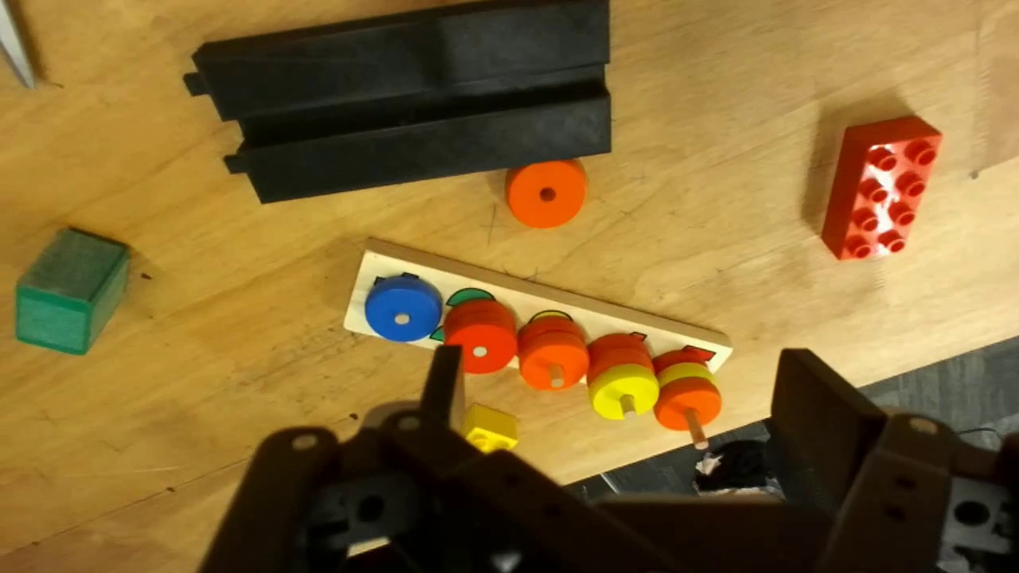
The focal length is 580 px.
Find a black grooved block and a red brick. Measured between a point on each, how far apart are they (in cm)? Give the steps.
Black grooved block: at (414, 88), depth ≈ 22.2 cm
Red brick: at (884, 190), depth ≈ 26.1 cm
Offset across the image ≈ 20.6 cm
Depth offset = 26.1 - 22.2 = 3.9 cm
Straight-line distance = sqrt(offset across the image^2 + depth offset^2) = sqrt(20.6^2 + 3.9^2) = 21.0 cm
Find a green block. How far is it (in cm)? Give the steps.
Location: (72, 290)
Opposite edges: (52, 350), (88, 232)
Apparent span = sqrt((88 - 52)^2 + (350 - 232)^2) = 123 px
Real span ≈ 5.4 cm
Distance from the camera = focal length * real span / apparent span = 580 * 5.4 / 123 = 25.5 cm
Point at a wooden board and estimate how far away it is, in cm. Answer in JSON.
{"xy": [521, 297], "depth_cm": 30.0}
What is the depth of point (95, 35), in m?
0.215
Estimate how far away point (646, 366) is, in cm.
31.1
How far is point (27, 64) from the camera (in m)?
0.214
